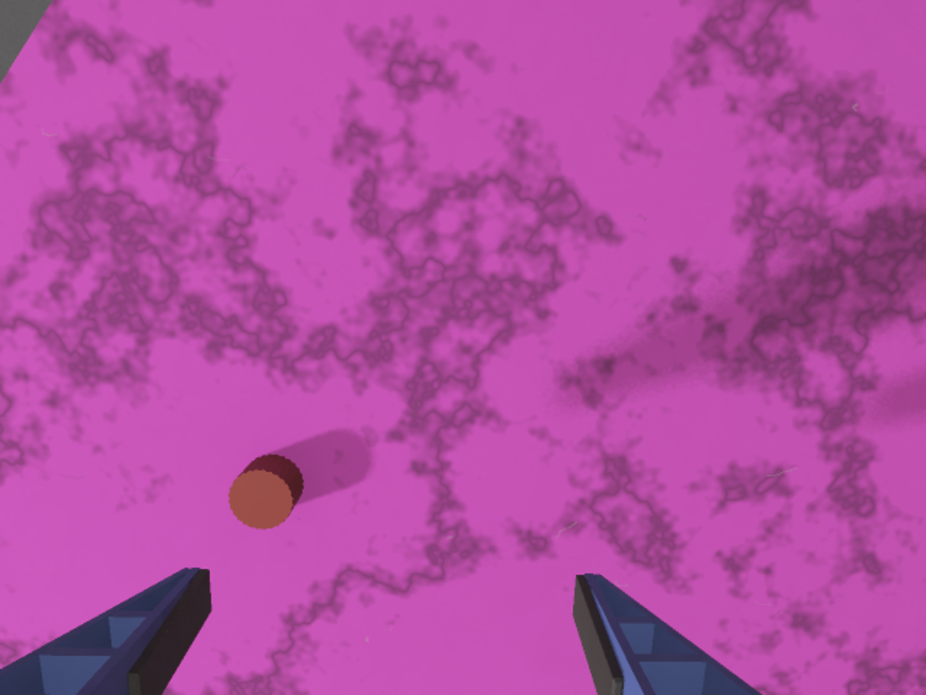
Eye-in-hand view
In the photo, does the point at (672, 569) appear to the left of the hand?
no

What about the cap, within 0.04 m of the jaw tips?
no

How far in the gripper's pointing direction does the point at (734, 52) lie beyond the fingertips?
about 0.046 m

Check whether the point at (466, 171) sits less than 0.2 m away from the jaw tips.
yes

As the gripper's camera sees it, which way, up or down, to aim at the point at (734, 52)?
up

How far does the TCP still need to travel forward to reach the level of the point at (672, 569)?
about 0.044 m

